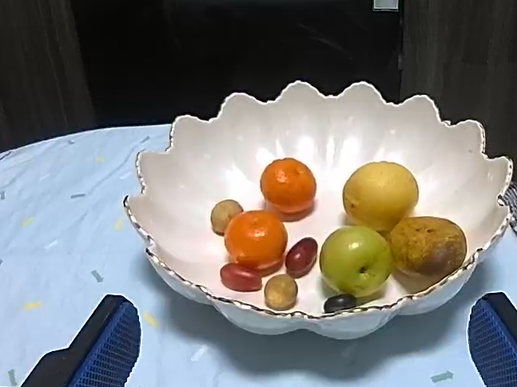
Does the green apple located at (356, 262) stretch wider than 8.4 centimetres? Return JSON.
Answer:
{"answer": false}
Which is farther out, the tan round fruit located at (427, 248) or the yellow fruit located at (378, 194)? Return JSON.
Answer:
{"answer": "yellow fruit"}
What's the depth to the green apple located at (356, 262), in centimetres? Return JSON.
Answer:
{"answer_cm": 30.9}
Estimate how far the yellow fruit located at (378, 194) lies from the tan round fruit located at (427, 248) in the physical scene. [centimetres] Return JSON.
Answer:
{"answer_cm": 6.7}
